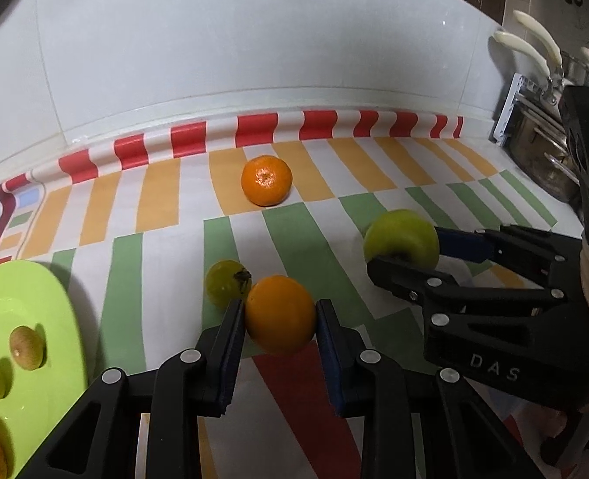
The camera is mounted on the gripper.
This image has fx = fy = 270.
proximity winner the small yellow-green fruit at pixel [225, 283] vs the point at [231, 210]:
the small yellow-green fruit at pixel [225, 283]
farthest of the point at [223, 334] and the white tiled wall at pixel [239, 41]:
the white tiled wall at pixel [239, 41]
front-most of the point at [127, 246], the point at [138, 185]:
the point at [127, 246]
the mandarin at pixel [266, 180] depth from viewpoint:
203 millimeters
